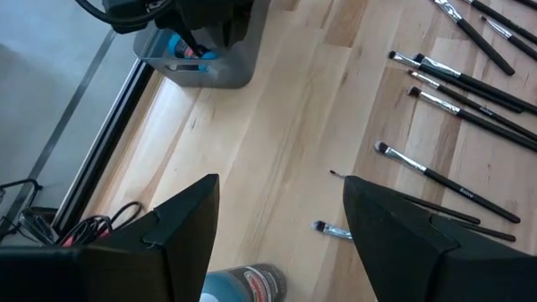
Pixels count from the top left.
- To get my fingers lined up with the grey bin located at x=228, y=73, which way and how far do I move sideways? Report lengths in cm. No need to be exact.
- left 4cm
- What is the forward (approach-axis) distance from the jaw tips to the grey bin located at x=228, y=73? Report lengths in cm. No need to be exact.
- about 26cm
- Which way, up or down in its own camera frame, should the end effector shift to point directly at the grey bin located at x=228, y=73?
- up
